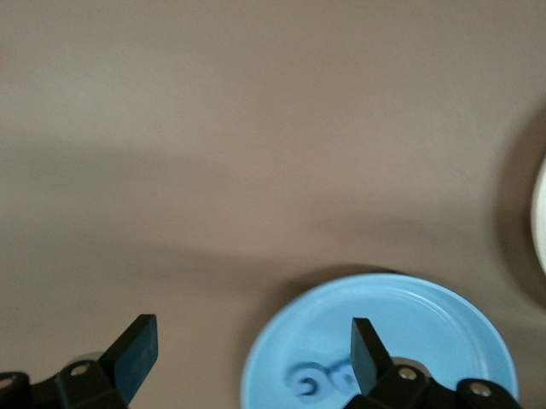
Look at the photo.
Input: Where along the depth axis is the blue plate @ (426, 324), counting from the camera?
Options: 25.0 cm | 107.2 cm | 12.1 cm | 51.7 cm
Output: 25.0 cm
Input: Guess how far the spot at pixel (523, 325) is from the lens.
Options: 8.6 cm | 5.0 cm | 14.8 cm | 25.3 cm
Output: 25.3 cm
Input: What's the z-distance of the spot at pixel (449, 88) from the camera?
Options: 38.7 cm | 23.0 cm
Output: 23.0 cm
Input: Where along the depth axis is the spot at pixel (181, 139), counting from the camera?
Options: 11.7 cm | 50.8 cm | 24.4 cm | 5.6 cm
Output: 24.4 cm
Input: Find the depth of the spot at pixel (304, 15).
Options: 43.2 cm | 22.7 cm | 82.1 cm
Output: 22.7 cm
Input: How far away does the spot at pixel (172, 177) sit from the point where this was shot?
Options: 13.9 cm | 7.8 cm | 24.9 cm | 44.3 cm
Output: 24.9 cm
Input: Could you estimate how far the spot at pixel (455, 26) is from the camera?
Options: 22.4 cm | 43.7 cm
Output: 22.4 cm
Input: The spot at pixel (449, 88) from the blue plate @ (426, 324), distance?
Options: 17.4 cm | 9.3 cm
Output: 17.4 cm
